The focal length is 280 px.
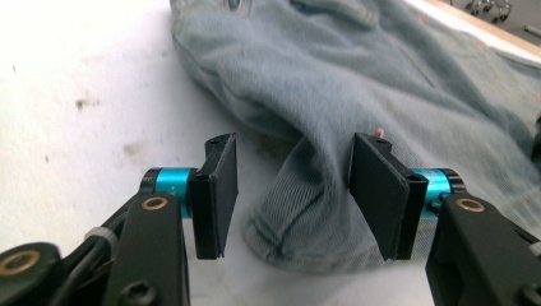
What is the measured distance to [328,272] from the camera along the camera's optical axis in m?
0.11

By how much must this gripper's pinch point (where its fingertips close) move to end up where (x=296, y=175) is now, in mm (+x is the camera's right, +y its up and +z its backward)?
(1, -7, -1)

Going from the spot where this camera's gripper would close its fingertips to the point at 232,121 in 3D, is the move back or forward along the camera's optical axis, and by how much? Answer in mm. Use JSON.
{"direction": "forward", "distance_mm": 69}

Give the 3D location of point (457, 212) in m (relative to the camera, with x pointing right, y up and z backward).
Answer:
(0.045, -0.014, -0.066)

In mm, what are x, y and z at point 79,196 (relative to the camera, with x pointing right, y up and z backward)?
(-91, -21, -131)

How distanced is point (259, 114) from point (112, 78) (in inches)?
4.74

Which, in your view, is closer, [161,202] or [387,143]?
[161,202]

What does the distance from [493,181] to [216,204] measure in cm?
18.0

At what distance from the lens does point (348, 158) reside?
0.373 ft

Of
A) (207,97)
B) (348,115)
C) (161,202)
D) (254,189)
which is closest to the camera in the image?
(161,202)

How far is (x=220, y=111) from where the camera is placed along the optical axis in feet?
0.61

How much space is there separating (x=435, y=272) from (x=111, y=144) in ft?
0.52

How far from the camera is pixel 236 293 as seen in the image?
115 mm

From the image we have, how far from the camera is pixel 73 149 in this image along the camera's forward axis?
14.7cm

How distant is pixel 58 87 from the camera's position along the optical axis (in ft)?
0.57

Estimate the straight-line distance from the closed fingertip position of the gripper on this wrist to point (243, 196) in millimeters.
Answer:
47

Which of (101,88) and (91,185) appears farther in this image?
(101,88)

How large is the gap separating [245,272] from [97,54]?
19.1 cm

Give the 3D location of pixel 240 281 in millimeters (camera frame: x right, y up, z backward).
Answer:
(-13, -55, -118)

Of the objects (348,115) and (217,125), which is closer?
(348,115)

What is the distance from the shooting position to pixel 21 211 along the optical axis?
0.400 ft

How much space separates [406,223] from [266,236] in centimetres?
5.6

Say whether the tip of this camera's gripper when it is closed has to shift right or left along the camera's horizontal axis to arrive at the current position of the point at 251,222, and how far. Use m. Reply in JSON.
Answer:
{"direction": "left", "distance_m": 0.018}

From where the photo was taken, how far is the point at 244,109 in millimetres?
138

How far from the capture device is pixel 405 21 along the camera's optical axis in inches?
9.49

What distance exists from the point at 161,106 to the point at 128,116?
0.02 metres

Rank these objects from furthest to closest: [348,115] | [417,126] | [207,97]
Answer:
[207,97] > [417,126] > [348,115]
